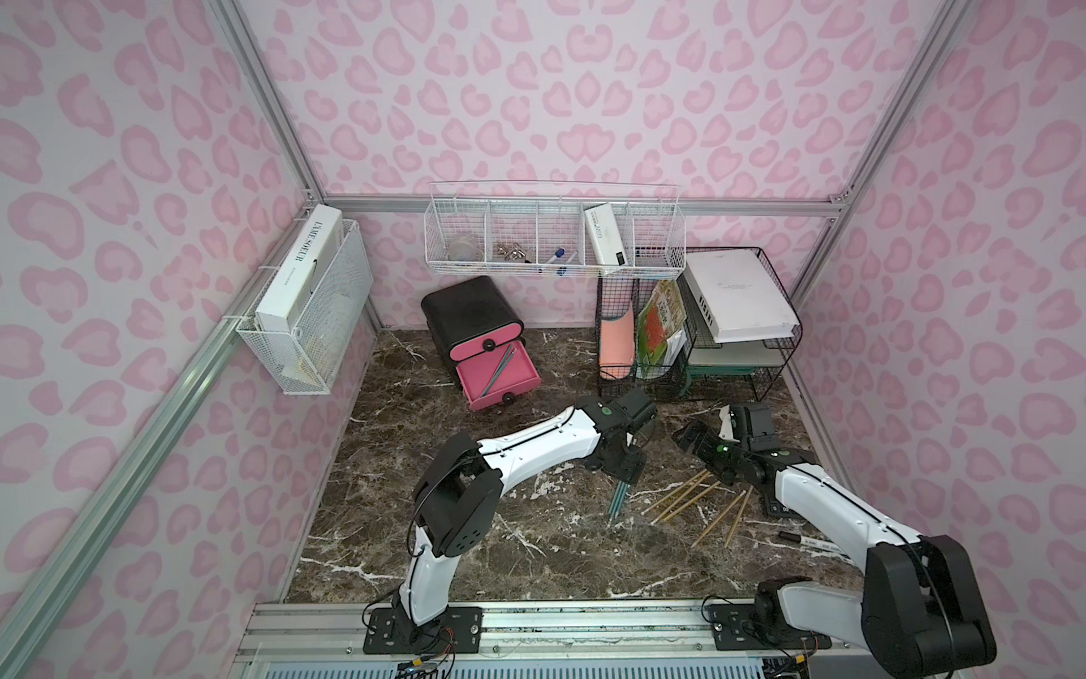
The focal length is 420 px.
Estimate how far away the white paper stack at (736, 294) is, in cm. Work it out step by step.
True size: about 20.0 cm
Edge pixels: (690, 299), (781, 290)
Size in the image = sqrt((781 - 690)^2 + (299 - 290)^2) = 91 px
Depth = focal length * true size / size in the image = 420 * 20.0 / 91 = 92.3 cm
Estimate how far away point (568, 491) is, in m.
0.92
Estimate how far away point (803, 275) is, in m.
1.12
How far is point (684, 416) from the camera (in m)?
1.04
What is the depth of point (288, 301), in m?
0.68
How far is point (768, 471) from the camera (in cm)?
63.1
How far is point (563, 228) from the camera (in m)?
0.99
